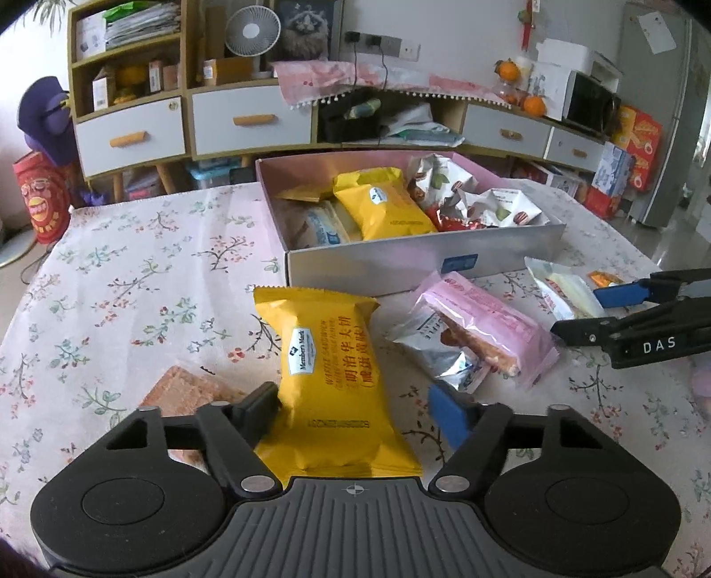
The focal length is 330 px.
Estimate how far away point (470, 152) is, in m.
1.116
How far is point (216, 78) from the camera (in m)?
0.707
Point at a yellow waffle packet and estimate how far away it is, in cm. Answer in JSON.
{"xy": [332, 428], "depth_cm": 11.4}
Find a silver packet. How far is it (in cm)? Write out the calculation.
Position in the image: (423, 336)
Opposite edges: (405, 320), (479, 384)
Apparent span = sqrt((479 - 405)^2 + (384 - 320)^2) = 98 px
Physical span: about 5.7 cm
Distance = focal length * physical span / apparent span = 330 * 5.7 / 98 = 19.2 cm
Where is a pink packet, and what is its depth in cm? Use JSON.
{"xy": [497, 332], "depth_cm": 17.7}
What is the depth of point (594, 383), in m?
0.178
